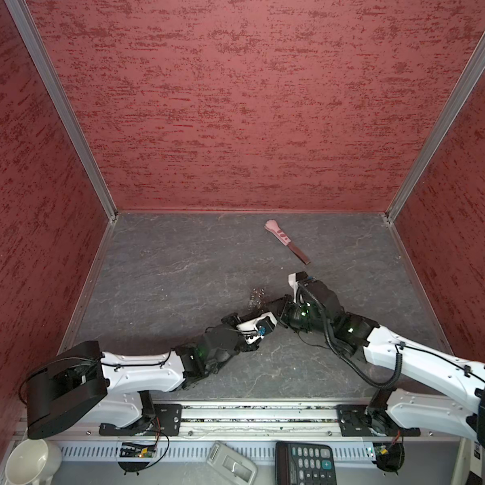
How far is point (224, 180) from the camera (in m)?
1.147
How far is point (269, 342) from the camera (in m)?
0.885
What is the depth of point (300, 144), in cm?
101.5
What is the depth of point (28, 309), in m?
0.776
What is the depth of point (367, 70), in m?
0.840
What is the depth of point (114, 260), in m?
1.081
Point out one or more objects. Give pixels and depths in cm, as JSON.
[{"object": "aluminium front rail", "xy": [201, 420], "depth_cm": 76.4}, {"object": "pink handled knife", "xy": [271, 225], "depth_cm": 115.1}, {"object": "grey plastic device", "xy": [221, 456], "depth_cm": 67.4}]
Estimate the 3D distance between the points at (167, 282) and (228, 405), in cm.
44.0
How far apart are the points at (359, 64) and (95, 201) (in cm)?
102.7
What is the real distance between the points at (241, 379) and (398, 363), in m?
0.459
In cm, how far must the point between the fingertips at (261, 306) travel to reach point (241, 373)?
21.4
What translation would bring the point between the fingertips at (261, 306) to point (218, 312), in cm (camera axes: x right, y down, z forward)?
-12.9, 5.7, 16.5
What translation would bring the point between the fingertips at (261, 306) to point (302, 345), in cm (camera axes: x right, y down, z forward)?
13.2, 14.2, 10.3
